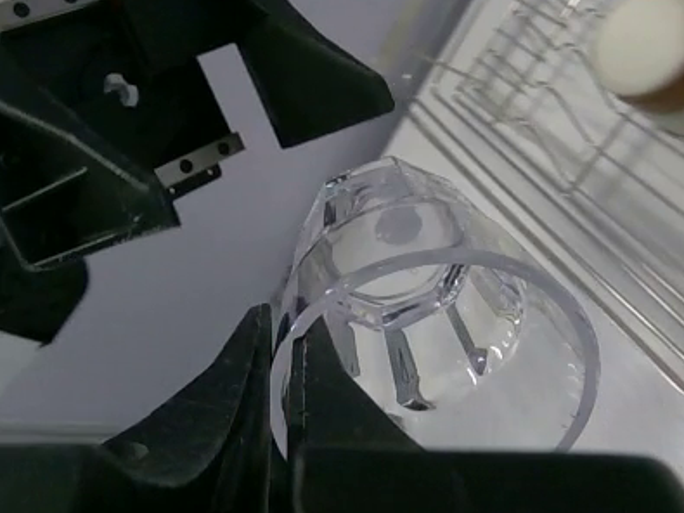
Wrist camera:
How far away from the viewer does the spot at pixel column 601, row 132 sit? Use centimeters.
approximately 52.8 cm

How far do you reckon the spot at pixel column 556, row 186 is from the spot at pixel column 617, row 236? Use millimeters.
approximately 71 mm

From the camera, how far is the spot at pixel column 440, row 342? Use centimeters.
approximately 18.8 cm

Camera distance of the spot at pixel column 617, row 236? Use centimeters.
approximately 50.4 cm

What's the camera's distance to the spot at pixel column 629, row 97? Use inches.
approximately 15.4 in

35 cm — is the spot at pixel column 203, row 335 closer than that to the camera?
no

